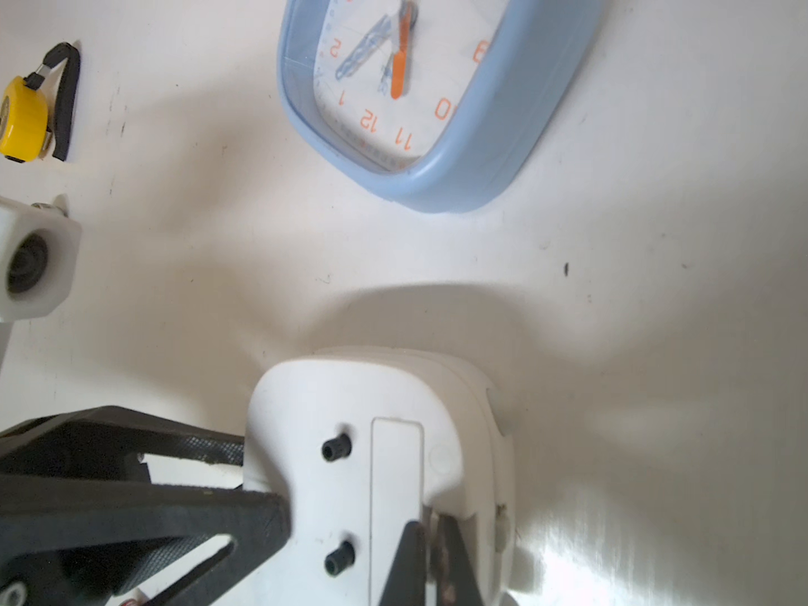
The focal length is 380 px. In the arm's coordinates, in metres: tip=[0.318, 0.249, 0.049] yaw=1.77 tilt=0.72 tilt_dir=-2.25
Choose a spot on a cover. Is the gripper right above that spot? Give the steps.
Cover: at (396, 463)
Where the gripper would land: (480, 494)
Error right in the image ~ -0.011 m
Error up in the image ~ 0.016 m
Image right, in the arm's axes = (cos(yaw), sin(yaw)) = (cos(1.77), sin(1.77)) = (-0.198, 0.980)
Image up, in the arm's axes = (-sin(yaw), cos(yaw)) = (-0.980, -0.198)
Move = error right * image right + error up * image up = -0.011 * (-0.198, 0.980) + 0.016 * (-0.980, -0.198) = (-0.014, -0.014) m
Target = tip + move = (0.318, 0.249) + (-0.014, -0.014) = (0.304, 0.235) m
Distance to move = sqrt((-0.014)**2 + (-0.014)**2) = 0.01980 m
Lined up (within 0.02 m)? 0.01980 < 0.02, so yes
